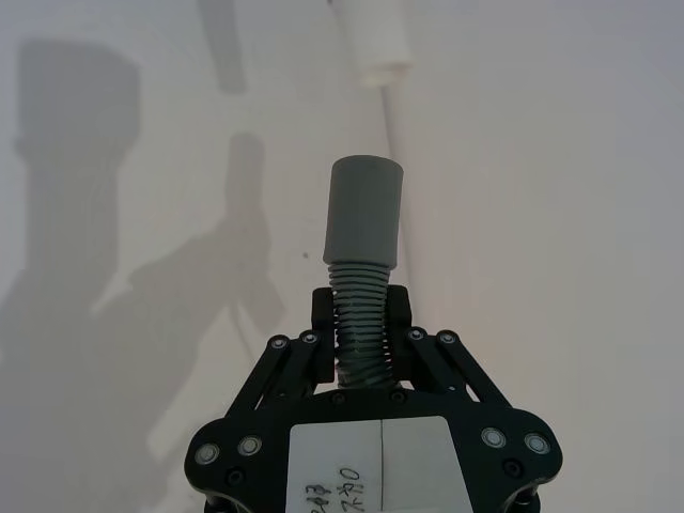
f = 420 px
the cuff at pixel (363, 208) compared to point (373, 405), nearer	point (373, 405)
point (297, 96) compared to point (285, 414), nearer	point (285, 414)
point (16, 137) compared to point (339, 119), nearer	point (16, 137)
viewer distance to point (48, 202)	20.6 cm
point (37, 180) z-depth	20.4 cm
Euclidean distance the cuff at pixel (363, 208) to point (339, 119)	20.3 cm
